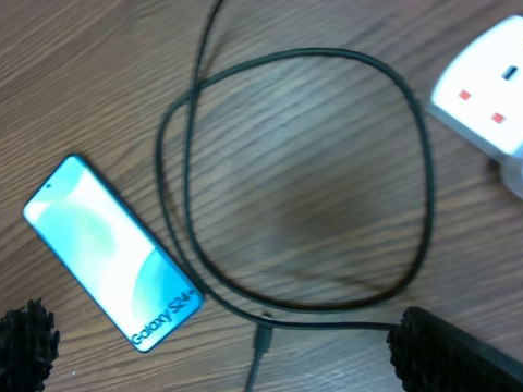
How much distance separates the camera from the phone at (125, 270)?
Roughly 10.8 in
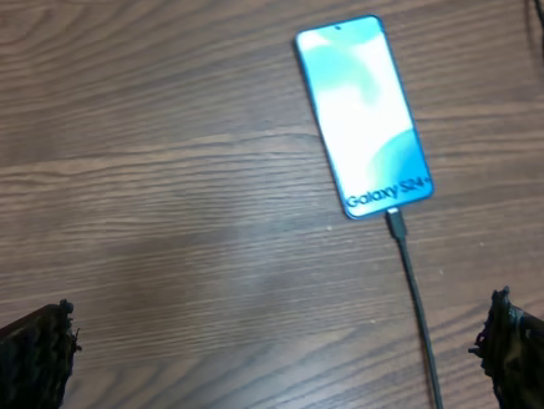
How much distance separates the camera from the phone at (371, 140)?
Roughly 12.7 in
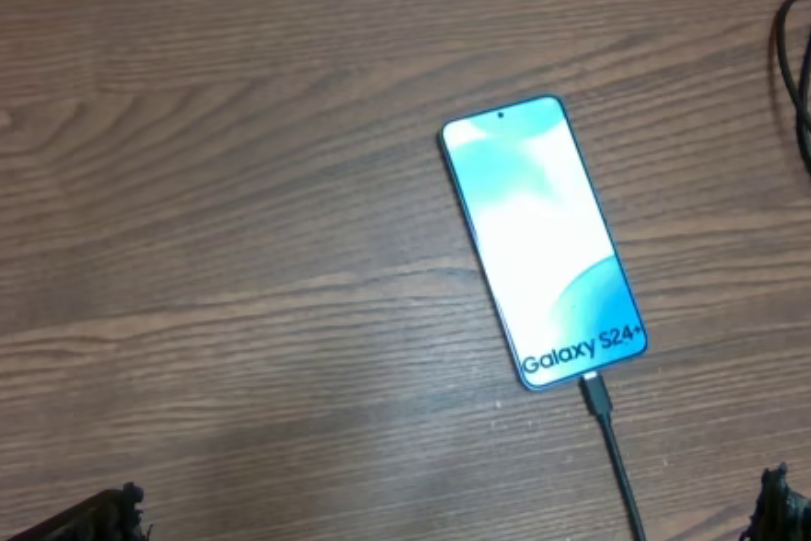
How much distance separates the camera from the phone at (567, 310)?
Roughly 12.9 in
